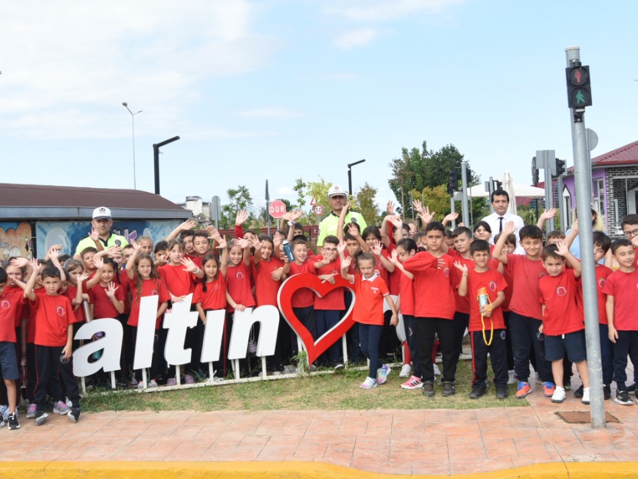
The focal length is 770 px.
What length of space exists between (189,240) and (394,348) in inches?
115

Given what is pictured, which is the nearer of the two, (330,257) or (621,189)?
(330,257)

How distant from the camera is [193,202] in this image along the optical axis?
2772 cm

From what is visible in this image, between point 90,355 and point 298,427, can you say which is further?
point 90,355

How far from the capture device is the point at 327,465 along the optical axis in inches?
236

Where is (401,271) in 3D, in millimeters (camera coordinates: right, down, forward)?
(859, 335, 8414)

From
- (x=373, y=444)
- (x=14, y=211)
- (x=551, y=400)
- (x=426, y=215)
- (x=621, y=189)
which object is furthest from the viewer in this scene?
(x=621, y=189)

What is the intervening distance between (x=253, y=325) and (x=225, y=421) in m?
2.14

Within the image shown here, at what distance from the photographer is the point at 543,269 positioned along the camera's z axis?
8.02 meters

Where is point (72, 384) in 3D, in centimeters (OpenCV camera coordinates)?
(-250, 148, 769)

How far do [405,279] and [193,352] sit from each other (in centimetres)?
266

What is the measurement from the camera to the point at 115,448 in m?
6.59

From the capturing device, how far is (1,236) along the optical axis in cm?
1446

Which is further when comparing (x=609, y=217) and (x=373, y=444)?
(x=609, y=217)

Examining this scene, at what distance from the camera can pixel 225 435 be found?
6958 millimetres

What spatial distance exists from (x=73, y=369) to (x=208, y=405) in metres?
1.48

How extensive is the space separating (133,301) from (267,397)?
187cm

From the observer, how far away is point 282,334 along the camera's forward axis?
987 centimetres

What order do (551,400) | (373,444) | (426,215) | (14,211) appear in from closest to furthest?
(373,444), (551,400), (426,215), (14,211)

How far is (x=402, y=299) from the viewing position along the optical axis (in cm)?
863

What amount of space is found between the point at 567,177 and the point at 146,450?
4472cm

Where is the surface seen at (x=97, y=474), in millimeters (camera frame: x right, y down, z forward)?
(-1762, 1867, 6054)

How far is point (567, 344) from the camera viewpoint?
25.8ft
